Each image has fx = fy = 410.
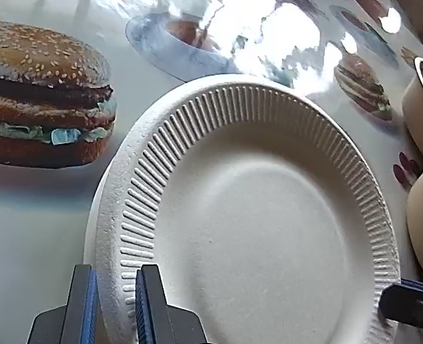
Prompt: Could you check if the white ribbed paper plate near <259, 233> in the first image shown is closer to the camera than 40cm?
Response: yes

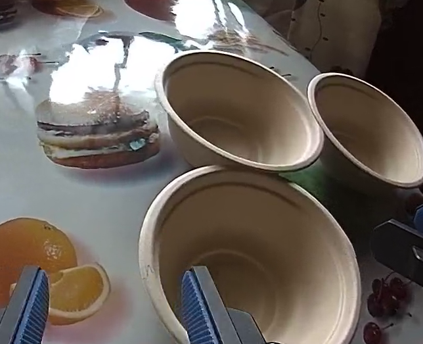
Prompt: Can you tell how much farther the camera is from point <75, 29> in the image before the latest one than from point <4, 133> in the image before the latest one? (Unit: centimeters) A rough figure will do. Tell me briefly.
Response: By about 5cm.

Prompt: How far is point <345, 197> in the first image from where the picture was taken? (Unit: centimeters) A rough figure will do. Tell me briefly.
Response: The camera is 21cm from point <345, 197> in the first image.

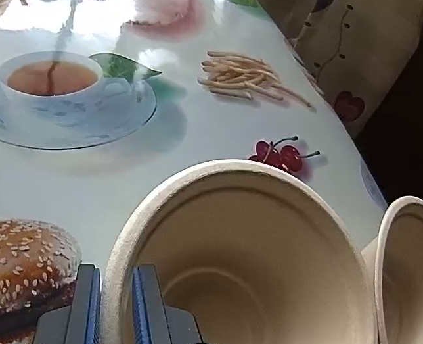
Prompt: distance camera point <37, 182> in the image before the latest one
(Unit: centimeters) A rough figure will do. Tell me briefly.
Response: I'd say 24cm.

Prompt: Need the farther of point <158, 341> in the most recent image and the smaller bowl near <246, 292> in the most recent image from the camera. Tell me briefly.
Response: I think the smaller bowl near <246, 292> in the most recent image.

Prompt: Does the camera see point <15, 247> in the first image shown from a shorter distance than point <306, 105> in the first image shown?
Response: yes

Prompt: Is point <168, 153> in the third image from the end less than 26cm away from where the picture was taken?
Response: yes

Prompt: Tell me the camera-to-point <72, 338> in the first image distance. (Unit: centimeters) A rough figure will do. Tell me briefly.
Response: I'd say 8cm.

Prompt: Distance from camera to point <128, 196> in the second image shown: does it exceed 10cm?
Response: yes

